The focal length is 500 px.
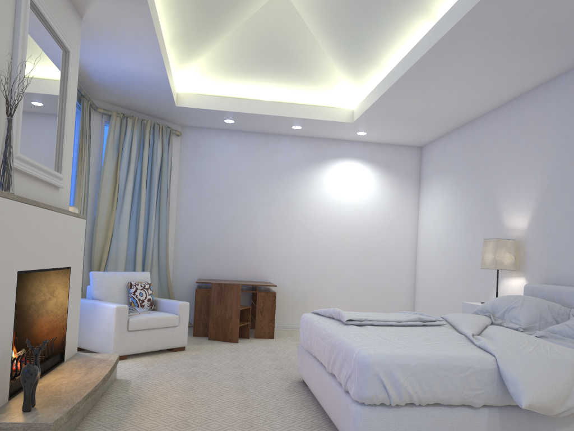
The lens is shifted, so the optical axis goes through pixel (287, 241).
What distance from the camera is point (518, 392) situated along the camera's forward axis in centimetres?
213

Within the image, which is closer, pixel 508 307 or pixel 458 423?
pixel 458 423

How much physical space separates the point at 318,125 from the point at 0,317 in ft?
14.5

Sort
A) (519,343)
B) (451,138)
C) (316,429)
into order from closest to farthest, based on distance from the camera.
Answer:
(519,343), (316,429), (451,138)

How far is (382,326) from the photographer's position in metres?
3.03

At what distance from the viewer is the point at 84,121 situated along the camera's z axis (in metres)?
4.79

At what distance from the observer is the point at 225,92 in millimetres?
5591

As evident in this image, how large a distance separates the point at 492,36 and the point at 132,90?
11.0 ft

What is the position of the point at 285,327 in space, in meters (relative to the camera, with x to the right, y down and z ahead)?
(-0.03, 1.09, 6.35)

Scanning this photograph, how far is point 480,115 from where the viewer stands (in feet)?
16.9

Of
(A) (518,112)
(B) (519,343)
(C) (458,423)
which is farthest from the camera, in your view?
(A) (518,112)

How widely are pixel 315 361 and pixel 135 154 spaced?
356 centimetres

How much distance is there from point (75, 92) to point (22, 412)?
2192 millimetres

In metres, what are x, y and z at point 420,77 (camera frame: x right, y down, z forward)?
(1.13, -1.40, 4.22)

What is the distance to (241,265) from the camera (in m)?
6.30

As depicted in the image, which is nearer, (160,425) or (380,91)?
(160,425)

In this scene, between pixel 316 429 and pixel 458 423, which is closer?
pixel 458 423

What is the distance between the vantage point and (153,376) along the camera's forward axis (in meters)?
3.61

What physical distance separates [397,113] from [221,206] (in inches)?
95.4

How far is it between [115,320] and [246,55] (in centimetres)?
300

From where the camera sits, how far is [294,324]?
637 centimetres

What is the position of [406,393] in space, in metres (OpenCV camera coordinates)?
(0.52, 0.67, 2.19)

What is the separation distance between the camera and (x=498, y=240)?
14.1 ft
